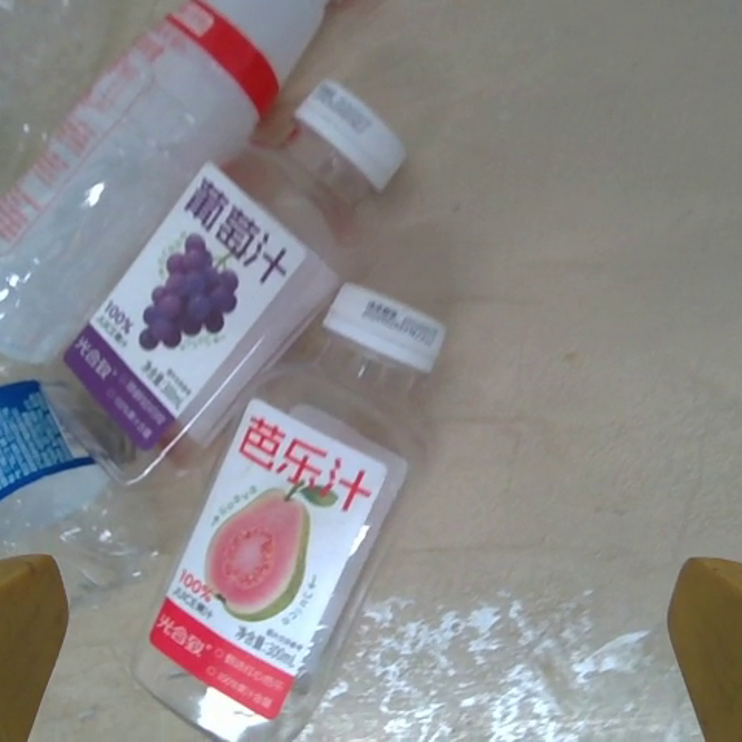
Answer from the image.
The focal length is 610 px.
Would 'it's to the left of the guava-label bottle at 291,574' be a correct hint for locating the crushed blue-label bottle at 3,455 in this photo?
yes
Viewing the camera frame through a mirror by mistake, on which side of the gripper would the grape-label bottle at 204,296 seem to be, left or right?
right
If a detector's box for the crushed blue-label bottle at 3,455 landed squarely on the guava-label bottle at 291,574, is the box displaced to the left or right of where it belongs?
right
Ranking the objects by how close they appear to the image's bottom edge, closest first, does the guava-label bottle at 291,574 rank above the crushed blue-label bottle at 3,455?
yes
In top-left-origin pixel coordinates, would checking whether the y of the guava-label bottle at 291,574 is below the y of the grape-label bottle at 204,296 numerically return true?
no
